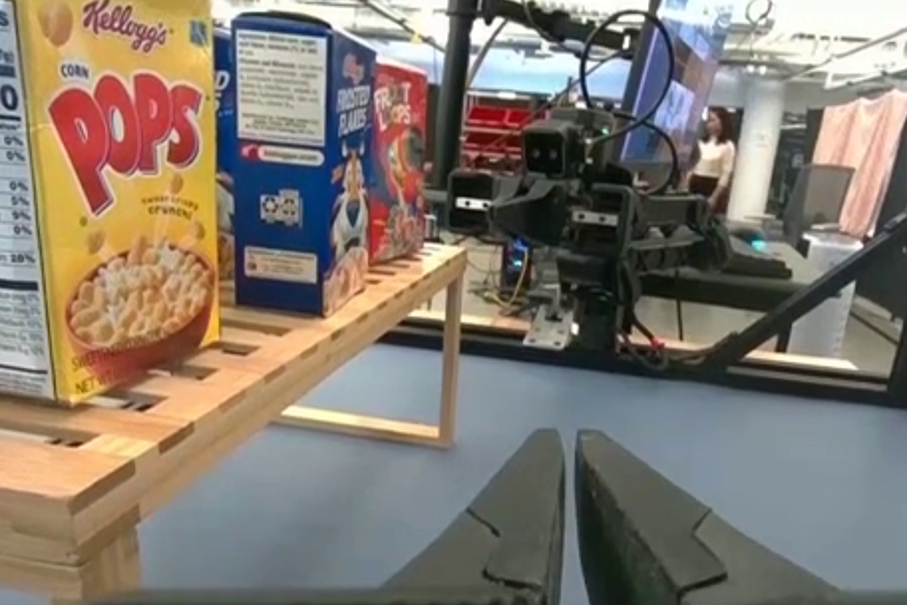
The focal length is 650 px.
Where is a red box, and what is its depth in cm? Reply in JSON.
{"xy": [396, 205], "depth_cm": 38.9}
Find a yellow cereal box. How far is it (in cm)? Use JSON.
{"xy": [56, 68], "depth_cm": 15.5}
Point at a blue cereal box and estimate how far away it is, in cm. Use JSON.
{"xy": [303, 66], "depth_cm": 25.3}
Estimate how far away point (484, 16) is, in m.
1.17
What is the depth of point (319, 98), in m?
0.26
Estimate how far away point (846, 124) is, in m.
4.86
